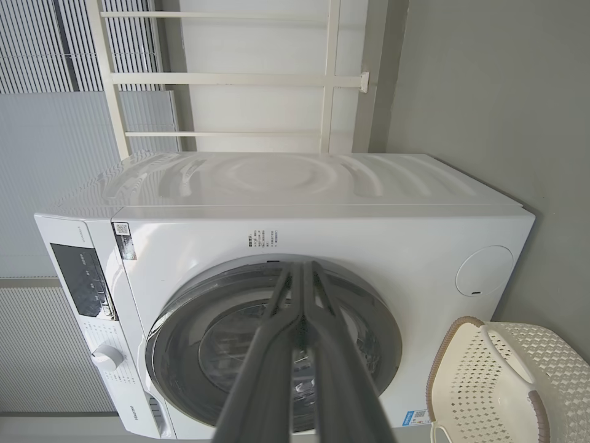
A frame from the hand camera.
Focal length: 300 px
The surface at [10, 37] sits 0.830 metres from the camera.
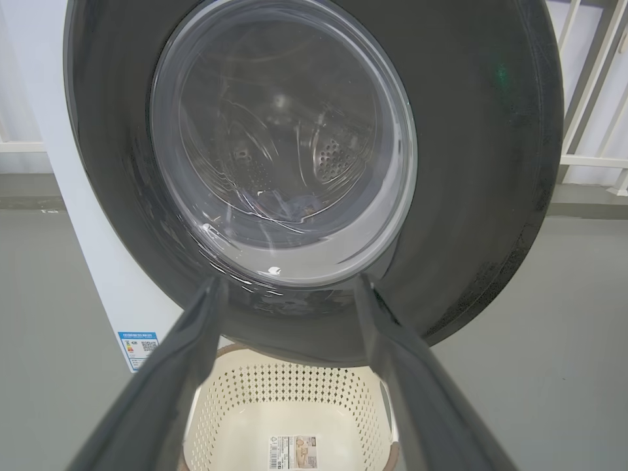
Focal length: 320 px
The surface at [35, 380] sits 0.571 metres from the camera.
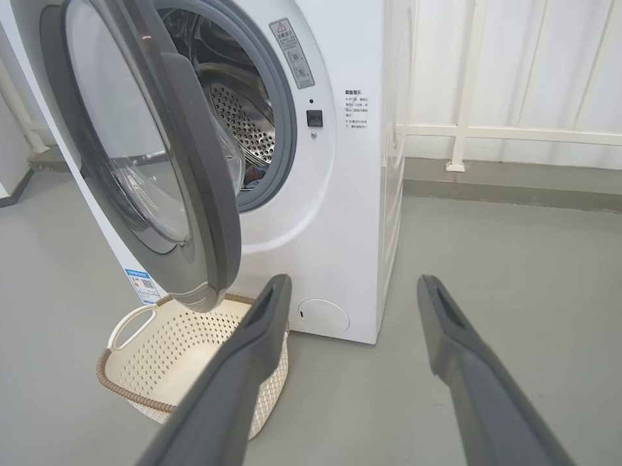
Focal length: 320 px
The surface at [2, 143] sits 1.510 metres from the camera.
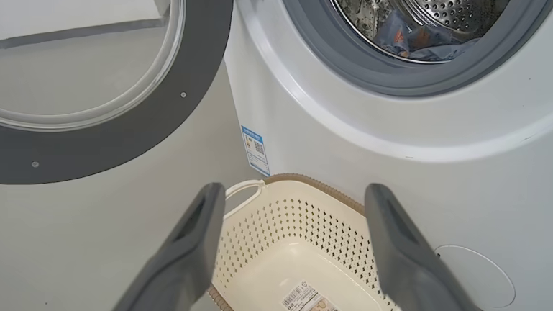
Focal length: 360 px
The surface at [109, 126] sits 0.466 metres from the camera.
